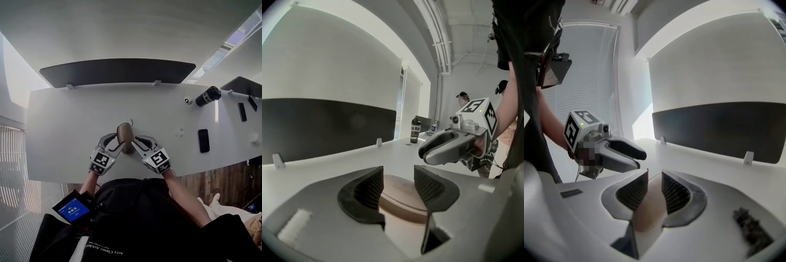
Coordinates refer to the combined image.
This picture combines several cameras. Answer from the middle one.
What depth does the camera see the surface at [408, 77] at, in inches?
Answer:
around 40.6 inches
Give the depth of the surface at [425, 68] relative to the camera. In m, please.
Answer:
around 1.079 metres
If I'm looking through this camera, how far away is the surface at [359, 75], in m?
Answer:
around 0.485 metres
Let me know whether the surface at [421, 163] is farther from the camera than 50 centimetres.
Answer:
no
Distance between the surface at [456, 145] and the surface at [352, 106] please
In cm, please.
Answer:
around 40.2 centimetres
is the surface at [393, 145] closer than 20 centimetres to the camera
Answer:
no
